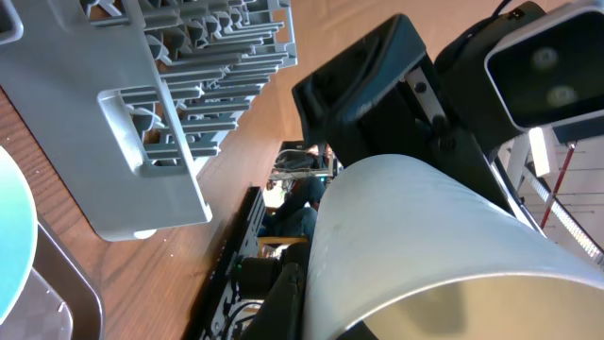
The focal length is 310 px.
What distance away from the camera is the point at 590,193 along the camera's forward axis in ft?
9.263

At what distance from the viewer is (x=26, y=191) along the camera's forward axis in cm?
15.0

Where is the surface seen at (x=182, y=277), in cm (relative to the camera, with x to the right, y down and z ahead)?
(-15.2, 13.2, 38.0)

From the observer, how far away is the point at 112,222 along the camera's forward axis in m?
0.244

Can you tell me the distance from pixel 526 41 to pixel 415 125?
0.058 meters

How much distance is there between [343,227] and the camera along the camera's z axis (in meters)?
0.085

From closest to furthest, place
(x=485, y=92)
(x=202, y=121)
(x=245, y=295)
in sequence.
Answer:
(x=485, y=92) → (x=202, y=121) → (x=245, y=295)

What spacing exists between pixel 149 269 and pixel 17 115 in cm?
18.7

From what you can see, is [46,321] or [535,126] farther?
[46,321]

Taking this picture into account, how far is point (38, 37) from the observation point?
0.564 feet

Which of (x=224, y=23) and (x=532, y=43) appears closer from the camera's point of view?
(x=532, y=43)

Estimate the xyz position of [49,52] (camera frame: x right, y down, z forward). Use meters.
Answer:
(-0.148, -0.069, 0.176)

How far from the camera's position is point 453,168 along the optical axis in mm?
157

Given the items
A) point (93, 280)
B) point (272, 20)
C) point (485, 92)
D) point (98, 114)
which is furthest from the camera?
point (272, 20)

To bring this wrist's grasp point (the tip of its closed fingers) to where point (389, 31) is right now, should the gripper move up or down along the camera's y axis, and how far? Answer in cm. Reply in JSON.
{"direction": "up", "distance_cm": 9.1}

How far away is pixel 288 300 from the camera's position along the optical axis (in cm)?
6.9

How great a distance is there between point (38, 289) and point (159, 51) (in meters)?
0.234

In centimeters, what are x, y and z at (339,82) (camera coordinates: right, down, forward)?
(1.6, -4.0, 13.8)

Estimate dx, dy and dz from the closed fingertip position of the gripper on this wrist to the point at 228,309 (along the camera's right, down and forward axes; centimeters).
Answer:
(-11.0, 16.8, 35.0)

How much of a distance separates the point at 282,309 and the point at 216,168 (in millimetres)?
448

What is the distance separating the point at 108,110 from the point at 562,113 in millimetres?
249

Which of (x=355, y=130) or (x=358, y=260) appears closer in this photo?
(x=358, y=260)

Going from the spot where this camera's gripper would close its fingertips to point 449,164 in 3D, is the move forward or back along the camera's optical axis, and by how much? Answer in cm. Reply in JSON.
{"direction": "forward", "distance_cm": 6.2}

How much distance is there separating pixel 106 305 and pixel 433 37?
0.857 m

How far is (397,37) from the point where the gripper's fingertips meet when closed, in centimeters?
10.2

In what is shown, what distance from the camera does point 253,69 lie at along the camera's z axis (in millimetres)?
483

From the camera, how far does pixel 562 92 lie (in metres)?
0.132
